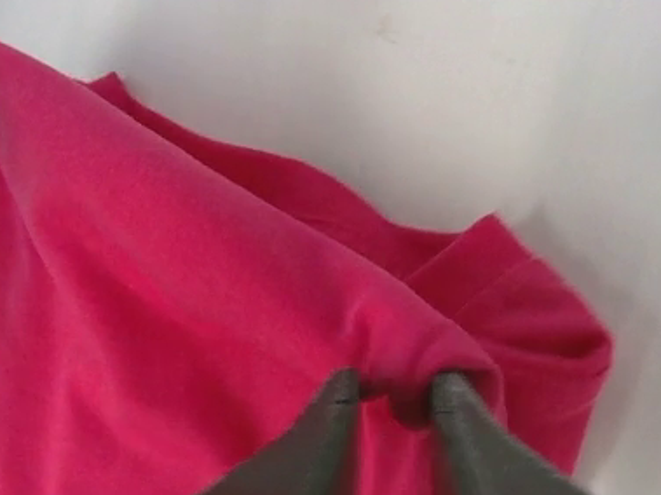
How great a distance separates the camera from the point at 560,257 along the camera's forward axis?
0.193m

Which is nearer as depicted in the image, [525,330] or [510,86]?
[525,330]

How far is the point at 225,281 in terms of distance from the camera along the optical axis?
177 mm

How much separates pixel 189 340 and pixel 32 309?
6.5cm

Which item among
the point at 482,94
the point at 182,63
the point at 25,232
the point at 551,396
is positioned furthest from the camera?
the point at 182,63

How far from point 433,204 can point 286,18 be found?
0.291 feet

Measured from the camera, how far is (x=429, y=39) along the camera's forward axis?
0.227 metres

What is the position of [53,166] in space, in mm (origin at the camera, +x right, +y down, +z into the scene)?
(-73, -21, 209)

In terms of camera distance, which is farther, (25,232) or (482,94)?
(25,232)

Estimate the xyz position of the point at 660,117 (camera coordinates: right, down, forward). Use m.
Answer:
(0.083, -0.033, 0.185)

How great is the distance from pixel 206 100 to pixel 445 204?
0.105 meters

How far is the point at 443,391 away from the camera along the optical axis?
4.92 inches

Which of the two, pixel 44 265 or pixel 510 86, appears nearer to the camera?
pixel 510 86

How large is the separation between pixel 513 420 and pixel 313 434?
0.082 meters

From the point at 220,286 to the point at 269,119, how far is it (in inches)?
3.70

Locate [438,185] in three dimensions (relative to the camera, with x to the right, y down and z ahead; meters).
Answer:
(0.031, -0.018, 0.217)

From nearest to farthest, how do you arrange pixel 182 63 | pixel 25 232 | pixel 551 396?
pixel 551 396 → pixel 25 232 → pixel 182 63

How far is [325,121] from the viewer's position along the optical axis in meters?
0.243

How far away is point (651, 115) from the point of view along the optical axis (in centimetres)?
18.6

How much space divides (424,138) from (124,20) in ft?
0.482

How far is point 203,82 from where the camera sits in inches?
10.89

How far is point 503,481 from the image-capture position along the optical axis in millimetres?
85

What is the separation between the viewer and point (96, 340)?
8.28 inches
